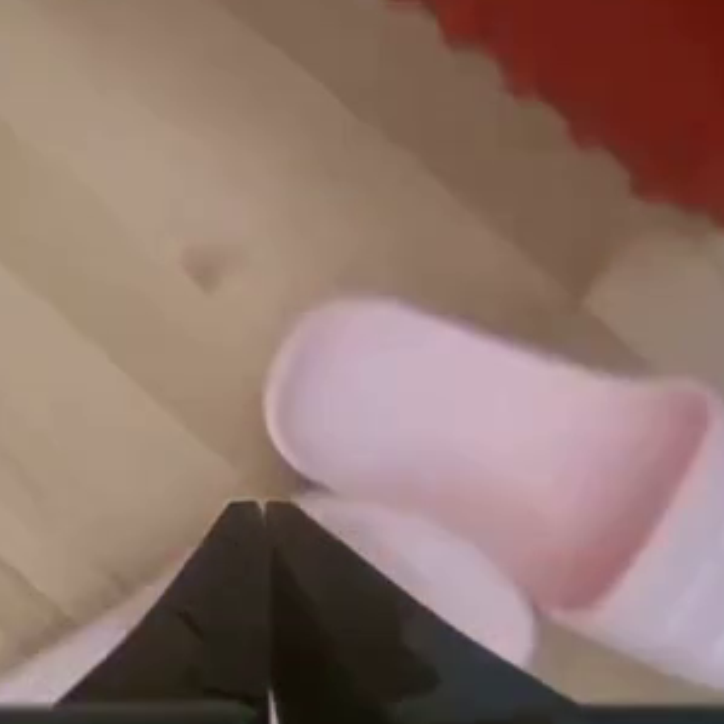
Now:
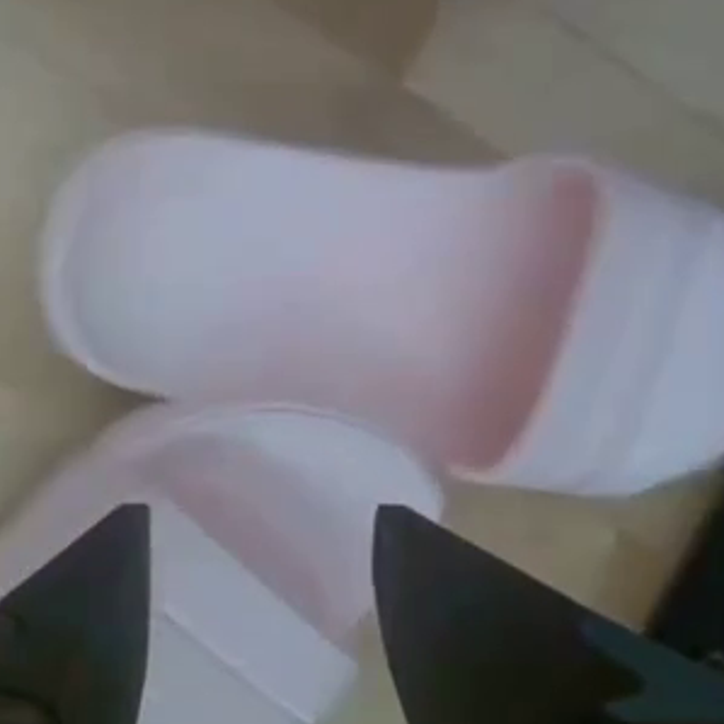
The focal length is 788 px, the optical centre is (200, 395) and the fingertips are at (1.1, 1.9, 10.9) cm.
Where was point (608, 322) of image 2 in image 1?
[707, 520]
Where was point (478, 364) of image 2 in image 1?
[592, 529]
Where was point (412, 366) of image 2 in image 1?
[530, 519]
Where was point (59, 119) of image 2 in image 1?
[307, 274]
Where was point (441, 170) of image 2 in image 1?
[587, 372]
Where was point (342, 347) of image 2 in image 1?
[482, 489]
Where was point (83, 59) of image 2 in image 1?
[336, 236]
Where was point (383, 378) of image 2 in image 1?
[510, 522]
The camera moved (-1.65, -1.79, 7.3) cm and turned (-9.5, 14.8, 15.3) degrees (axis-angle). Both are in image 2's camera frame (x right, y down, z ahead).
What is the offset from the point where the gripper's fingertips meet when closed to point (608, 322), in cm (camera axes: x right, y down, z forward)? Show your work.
Match in image 1: (707, 520)
Lens distortion: small
Corrected for the turn = (707, 520) rotated by (9.5, -14.8, -15.3) degrees = (454, 286)
Shift in x = 454 - 608 = -154 px
Pixels from centre = 454 - 200 = 254 px
Depth = (focal length * move right - pixels from centre * move ahead) / shift = (788 * (-1.65) - 254 * 7.3) / (-154) = (-1300.2 - 1854.2) / (-154) = -3154.4 / (-154) = 20.5 cm
Right of the camera = (x - centre x) * depth / focal length = (608 - 200) * 20.5 / 788 = 10.6 cm
Down from the camera = (y - centre y) * depth / focal length = (322 - 395) * 20.5 / 788 = -1.9 cm
Offset = (right, down, depth) - fingertips = (10.6, -1.9, 20.5) - (1.1, 1.9, 10.9) = (9.5, -3.8, 9.6) cm
Would the fingertips close on that exact spot? no
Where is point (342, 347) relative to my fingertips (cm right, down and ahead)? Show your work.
Match in image 1: (482, 489)
Lens distortion: small
Corrected for the turn = (482, 489) rotated by (9.5, -14.8, -15.3) degrees = (266, 310)
Shift in x = 266 - 342 = -76 px
Pixels from centre = 266 - 200 = 66 px
Depth = (focal length * move right - pixels from centre * move ahead) / shift = (788 * (-1.65) - 66 * 7.3) / (-76) = (-1300.2 - 481.8) / (-76) = -1782 / (-76) = 23.4 cm
Right of the camera = (x - centre x) * depth / focal length = (342 - 200) * 23.4 / 788 = 4.2 cm
Down from the camera = (y - centre y) * depth / focal length = (347 - 395) * 23.4 / 788 = -1.4 cm
Offset = (right, down, depth) - fingertips = (4.2, -1.4, 23.4) - (1.1, 1.9, 10.9) = (3.1, -3.3, 12.5) cm
Would the fingertips close on that exact spot? no
